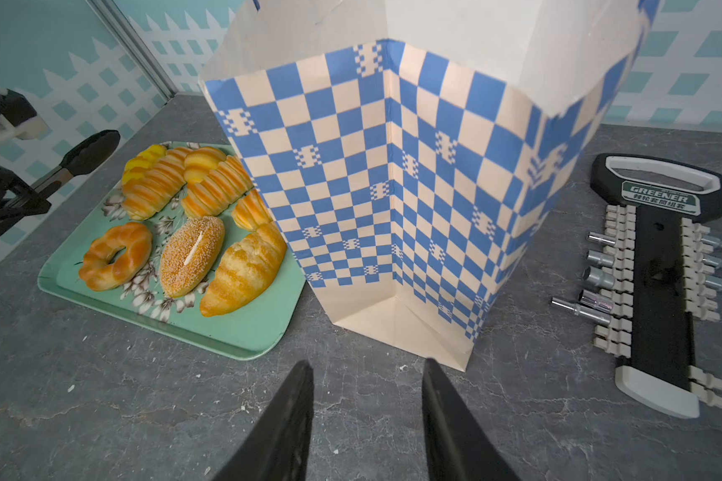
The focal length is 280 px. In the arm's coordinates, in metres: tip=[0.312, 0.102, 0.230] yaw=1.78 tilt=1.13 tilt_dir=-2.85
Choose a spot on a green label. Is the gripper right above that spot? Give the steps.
Green label: pixel (642, 193)
Going straight down, the gripper lands at: (404, 426)
Error right in the image ≈ 0.306 m
Error up in the image ≈ 0.208 m
Image right, in the arm's axes = (cos(yaw), sin(yaw)) = (cos(1.78), sin(1.78)) = (-0.208, 0.978)
Image up, in the arm's axes = (-sin(yaw), cos(yaw)) = (-0.978, -0.208)
Move = error right * image right + error up * image up = 0.306 * (-0.208, 0.978) + 0.208 * (-0.978, -0.208) = (-0.267, 0.256) m
Target = tip + move = (0.312, 0.102) + (-0.267, 0.256) = (0.045, 0.358) m
Length of the move = sqrt((-0.267)^2 + 0.256^2) = 0.370 m
Lined up (within 0.02 m)? 0.370 >= 0.02, so no
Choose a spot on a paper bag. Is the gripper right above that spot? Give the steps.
Paper bag: pixel (409, 106)
Going straight down, the gripper lands at: (404, 426)
Error right in the image ≈ 0.025 m
Error up in the image ≈ 0.091 m
Image right, in the arm's axes = (cos(yaw), sin(yaw)) = (cos(1.78), sin(1.78)) = (-0.208, 0.978)
Image up, in the arm's axes = (-sin(yaw), cos(yaw)) = (-0.978, -0.208)
Move = error right * image right + error up * image up = 0.025 * (-0.208, 0.978) + 0.091 * (-0.978, -0.208) = (-0.094, 0.006) m
Target = tip + move = (0.312, 0.102) + (-0.094, 0.006) = (0.218, 0.108) m
Length of the move = sqrt((-0.094)^2 + 0.006^2) = 0.094 m
Lined up (within 0.02 m)? 0.094 >= 0.02, so no
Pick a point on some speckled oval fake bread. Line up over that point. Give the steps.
Speckled oval fake bread: pixel (250, 263)
Going straight down, the gripper lands at: (404, 426)
Error right in the image ≈ -0.172 m
Error up in the image ≈ 0.156 m
Image right, in the arm's axes = (cos(yaw), sin(yaw)) = (cos(1.78), sin(1.78)) = (-0.208, 0.978)
Image up, in the arm's axes = (-sin(yaw), cos(yaw)) = (-0.978, -0.208)
Move = error right * image right + error up * image up = -0.172 * (-0.208, 0.978) + 0.156 * (-0.978, -0.208) = (-0.117, -0.201) m
Target = tip + move = (0.312, 0.102) + (-0.117, -0.201) = (0.195, -0.099) m
Length of the move = sqrt((-0.117)^2 + (-0.201)^2) = 0.233 m
Lined up to begin with (within 0.02 m)? 0.233 >= 0.02, so no
